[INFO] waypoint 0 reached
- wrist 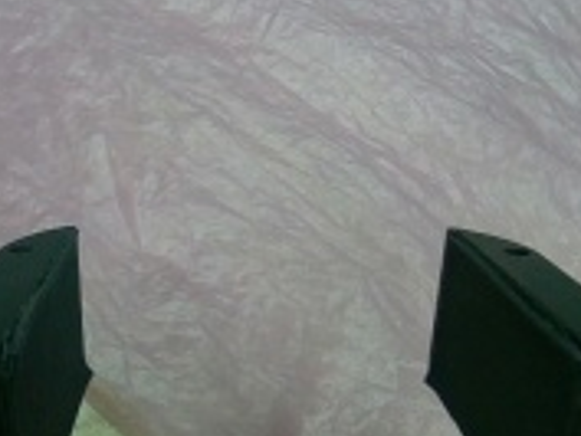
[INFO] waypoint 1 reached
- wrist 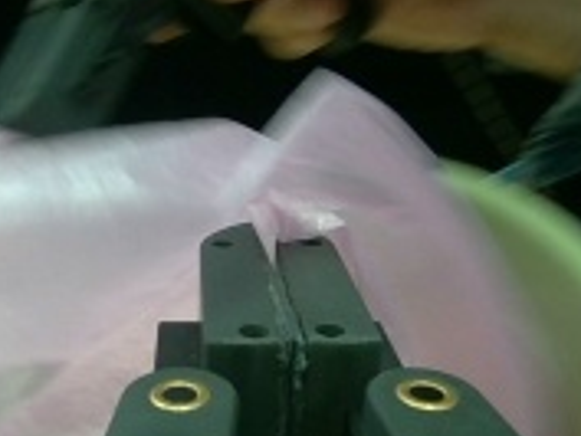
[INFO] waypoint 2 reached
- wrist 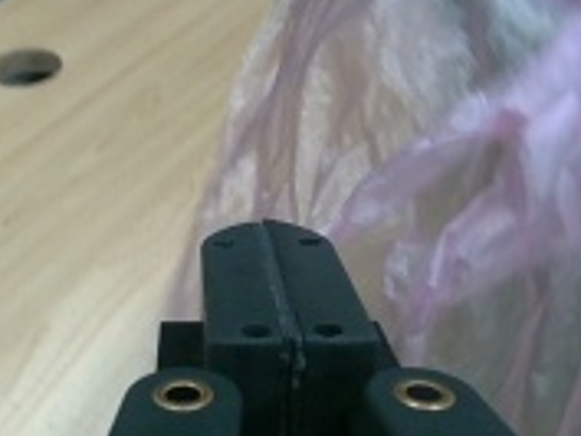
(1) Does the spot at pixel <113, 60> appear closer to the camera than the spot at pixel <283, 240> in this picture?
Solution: No.
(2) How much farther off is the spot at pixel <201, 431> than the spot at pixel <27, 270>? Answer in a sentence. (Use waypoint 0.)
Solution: Subtracting the depth of the spot at pixel <27, 270> from that of the spot at pixel <201, 431> gives 1.8 inches.
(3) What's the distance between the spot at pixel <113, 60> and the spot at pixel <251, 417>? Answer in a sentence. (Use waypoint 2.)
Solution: Taking depth into account, the spot at pixel <113, 60> and the spot at pixel <251, 417> are 17.0 inches apart.
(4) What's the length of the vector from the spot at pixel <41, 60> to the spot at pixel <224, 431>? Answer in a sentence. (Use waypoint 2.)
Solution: Between the spot at pixel <41, 60> and the spot at pixel <224, 431>, the distance is 17.9 inches.
